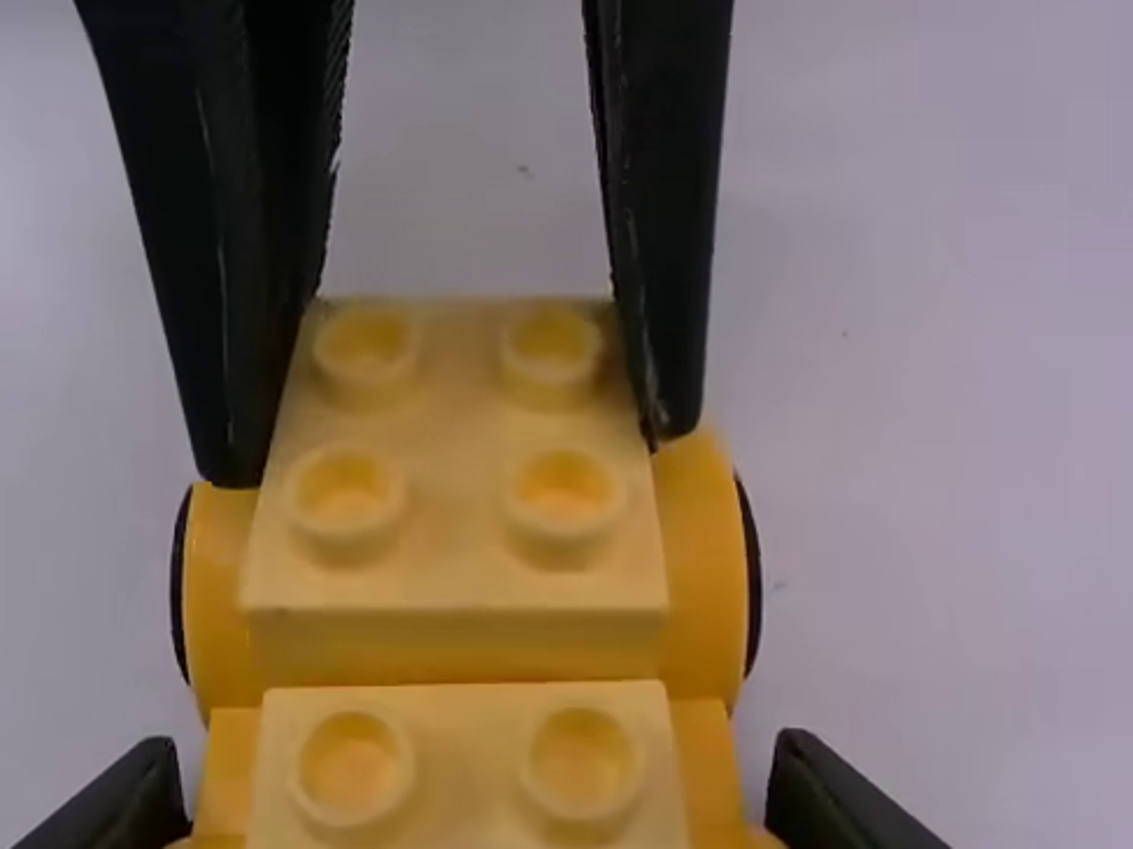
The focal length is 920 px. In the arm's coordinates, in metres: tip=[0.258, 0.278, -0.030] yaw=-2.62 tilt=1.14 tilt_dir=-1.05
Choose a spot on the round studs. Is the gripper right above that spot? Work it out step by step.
Round studs: at (564, 491)
Where the gripper would land: (481, 789)
Gap right in the image ≈ 0.007 m
Gap up in the image ≈ 0.014 m
Image right, in the arm's axes = (cos(yaw), sin(yaw)) = (cos(-2.62), sin(-2.62)) = (-0.867, -0.498)
Image up, in the arm's axes = (-sin(yaw), cos(yaw)) = (0.498, -0.867)
Move = gap right × image right + gap up × image up = 0.007 × (-0.867, -0.498) + 0.014 × (0.498, -0.867) = (0.001, -0.016) m
Target = tip + move = (0.258, 0.278) + (0.001, -0.016) = (0.259, 0.262) m
Length of the move = √(0.001² + (-0.016)²) = 0.016 m
Lined up (within 0.02 m)? 0.016 < 0.02, so yes
